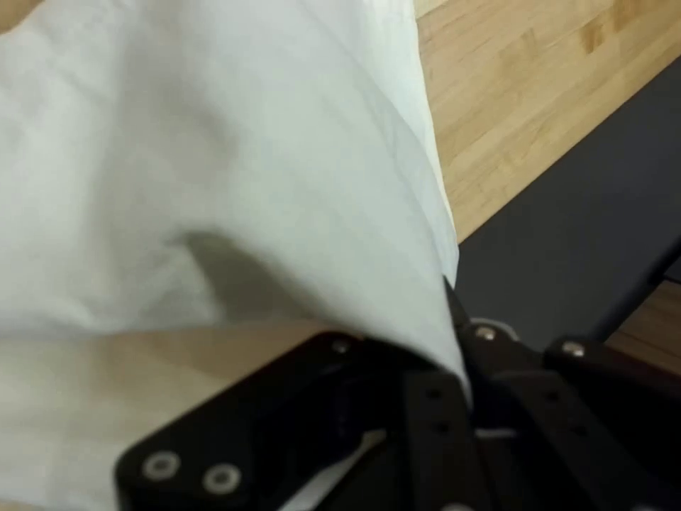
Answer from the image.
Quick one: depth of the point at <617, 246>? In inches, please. 90.7 in
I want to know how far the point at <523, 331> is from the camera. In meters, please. 2.084 m
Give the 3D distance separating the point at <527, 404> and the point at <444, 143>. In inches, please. 12.0 in
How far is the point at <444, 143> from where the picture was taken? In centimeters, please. 37.7 cm
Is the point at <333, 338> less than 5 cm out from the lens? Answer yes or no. No
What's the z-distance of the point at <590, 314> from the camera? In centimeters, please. 235.7 cm
